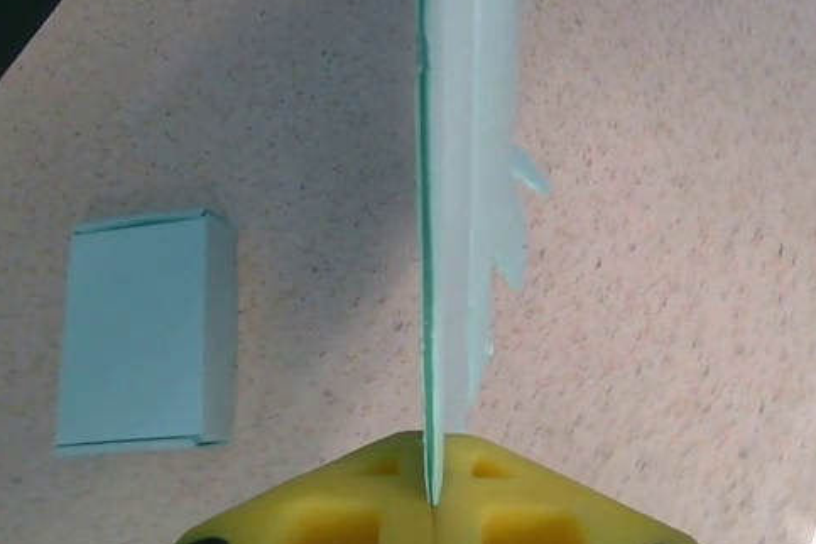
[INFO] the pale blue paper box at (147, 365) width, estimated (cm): 11.1
